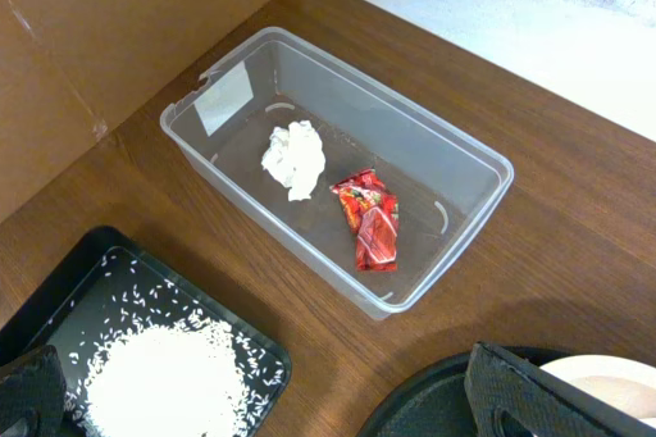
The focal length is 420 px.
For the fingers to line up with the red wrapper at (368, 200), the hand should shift 104 mm right.
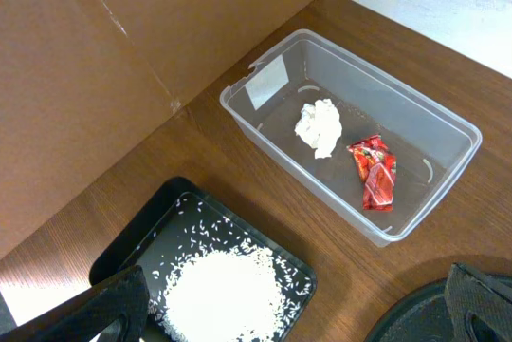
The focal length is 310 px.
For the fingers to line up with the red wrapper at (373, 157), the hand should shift 104 mm right.
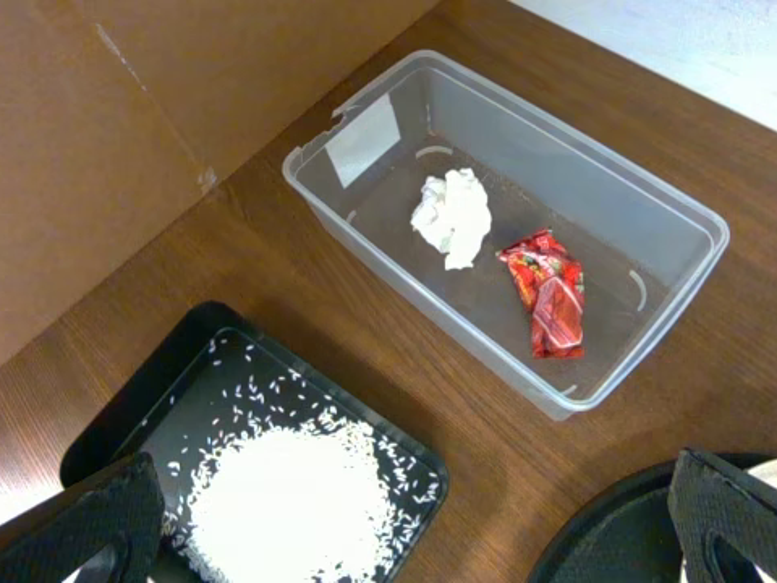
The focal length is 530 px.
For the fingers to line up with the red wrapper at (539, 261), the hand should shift 101 mm right.
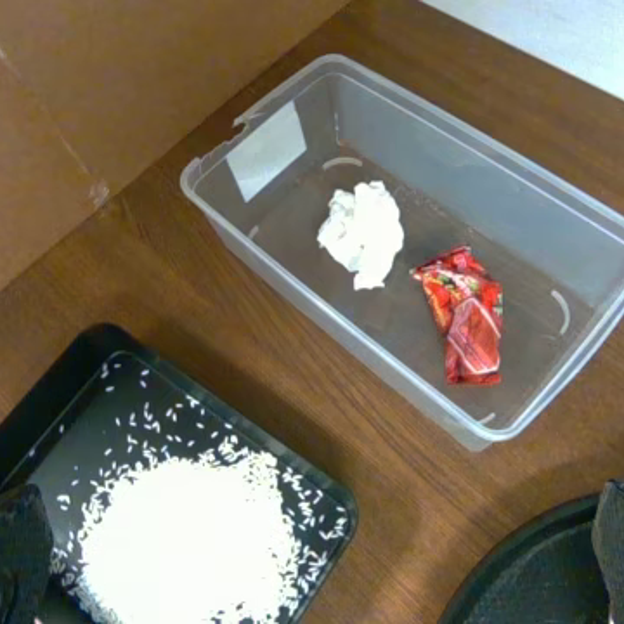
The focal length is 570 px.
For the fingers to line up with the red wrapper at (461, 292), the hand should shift 105 mm right.
